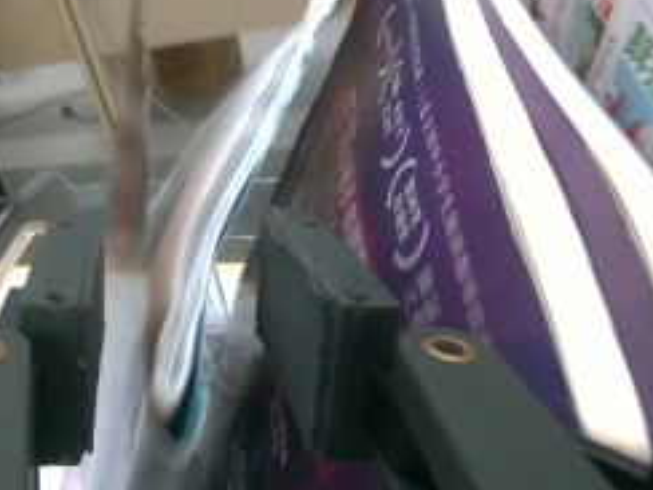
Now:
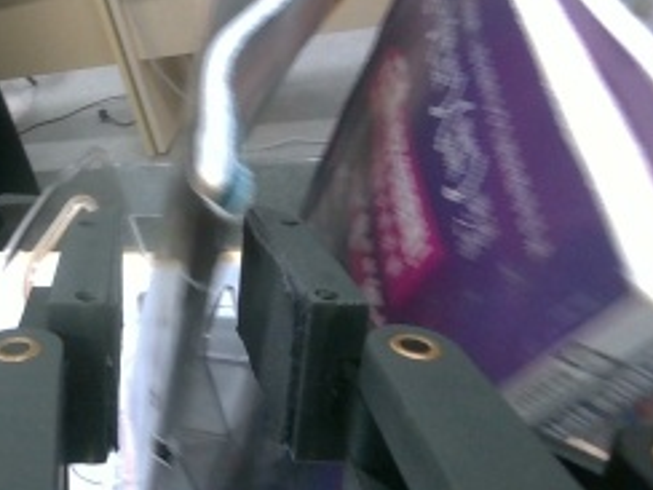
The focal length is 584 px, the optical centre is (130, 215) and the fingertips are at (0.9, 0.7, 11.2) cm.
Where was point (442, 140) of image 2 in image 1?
[393, 199]
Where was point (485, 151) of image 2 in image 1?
[430, 219]
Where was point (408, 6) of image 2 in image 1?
[361, 37]
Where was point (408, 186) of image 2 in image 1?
[356, 237]
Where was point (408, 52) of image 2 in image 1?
[358, 85]
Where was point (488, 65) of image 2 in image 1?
[429, 122]
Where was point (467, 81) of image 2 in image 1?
[409, 132]
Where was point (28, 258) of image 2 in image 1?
out of view
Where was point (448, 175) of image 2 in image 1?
[394, 236]
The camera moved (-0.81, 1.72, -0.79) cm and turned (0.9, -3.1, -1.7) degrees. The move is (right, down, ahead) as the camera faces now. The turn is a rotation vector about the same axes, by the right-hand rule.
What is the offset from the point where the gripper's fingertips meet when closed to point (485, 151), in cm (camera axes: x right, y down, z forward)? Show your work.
Match in image 1: (430, 219)
Lens distortion: small
Corrected for the turn = (430, 219) rotated by (-0.9, 3.1, 1.7) degrees = (471, 238)
Disparity in y = 238 - 151 = 87 px
Pixels from centre = 238 - 215 = 23 px
Depth = (focal length × move down - pixels from centre × move ahead) / disparity = (584 × 1.72 - 23 × (-0.79)) / 87 = (1004.48 - (-18.17)) / 87 = 1022.65 / 87 = 11.8 cm
Right of the camera = (x - centre x) × depth / focal length = (485 - 130) × 11.8 / 584 = 7.2 cm
Down from the camera = (y - centre y) × depth / focal length = (151 - 215) × 11.8 / 584 = -1.3 cm
From the fingertips = (right, down, depth) - fingertips = (7.2, -1.3, 11.8) - (0.9, 0.7, 11.2) = (6.3, -2.0, 0.6) cm
Between the fingers? no
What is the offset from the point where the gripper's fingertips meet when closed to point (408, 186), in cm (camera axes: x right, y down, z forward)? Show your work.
Match in image 1: (356, 237)
Lens distortion: small
Corrected for the turn = (356, 237) rotated by (-0.9, 3.1, 1.7) degrees = (392, 254)
Disparity in y = 254 - 186 = 68 px
Pixels from centre = 254 - 215 = 39 px
Depth = (focal length × move down - pixels from centre × move ahead) / disparity = (584 × 1.72 - 39 × (-0.79)) / 68 = (1004.48 - (-30.81)) / 68 = 1035.29 / 68 = 15.2 cm
Right of the camera = (x - centre x) × depth / focal length = (408 - 130) × 15.2 / 584 = 7.2 cm
Down from the camera = (y - centre y) × depth / focal length = (186 - 215) × 15.2 / 584 = -0.8 cm
From the fingertips = (right, down, depth) - fingertips = (7.2, -0.8, 15.2) - (0.9, 0.7, 11.2) = (6.3, -1.5, 4.0) cm
Between the fingers? no
